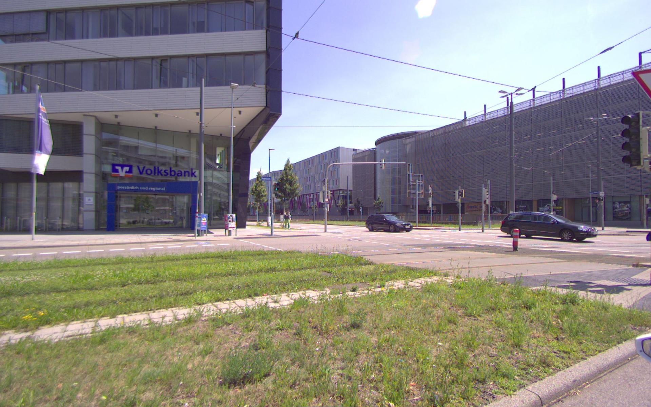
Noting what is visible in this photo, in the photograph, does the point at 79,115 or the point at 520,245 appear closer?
the point at 520,245

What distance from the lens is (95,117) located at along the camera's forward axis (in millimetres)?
25926

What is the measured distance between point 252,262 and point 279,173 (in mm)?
25748

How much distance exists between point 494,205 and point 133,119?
68899 millimetres

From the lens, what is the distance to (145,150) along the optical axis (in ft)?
93.7

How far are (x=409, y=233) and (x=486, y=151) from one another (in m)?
66.5

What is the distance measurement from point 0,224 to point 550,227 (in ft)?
127

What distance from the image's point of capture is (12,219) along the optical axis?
27204 millimetres

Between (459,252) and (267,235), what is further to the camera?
(267,235)

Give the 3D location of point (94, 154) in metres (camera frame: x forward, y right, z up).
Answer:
(25.33, -17.74, 3.78)

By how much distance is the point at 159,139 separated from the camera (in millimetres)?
29017

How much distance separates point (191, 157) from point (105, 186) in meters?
7.67

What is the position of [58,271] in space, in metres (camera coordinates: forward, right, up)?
(6.92, -5.58, -1.30)

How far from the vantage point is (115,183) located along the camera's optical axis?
82.4ft

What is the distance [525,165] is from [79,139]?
7065 cm

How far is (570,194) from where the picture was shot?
192 feet

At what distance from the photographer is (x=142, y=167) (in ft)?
92.3

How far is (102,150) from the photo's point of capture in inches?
1169

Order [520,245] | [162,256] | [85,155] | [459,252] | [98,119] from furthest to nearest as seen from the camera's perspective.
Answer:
[98,119], [85,155], [520,245], [459,252], [162,256]

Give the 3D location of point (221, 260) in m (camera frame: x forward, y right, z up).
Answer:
(9.28, -2.95, -1.45)

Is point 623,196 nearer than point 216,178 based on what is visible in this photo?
No

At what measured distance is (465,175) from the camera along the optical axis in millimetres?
78347

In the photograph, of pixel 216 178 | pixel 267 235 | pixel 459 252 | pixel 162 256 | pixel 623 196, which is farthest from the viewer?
pixel 623 196
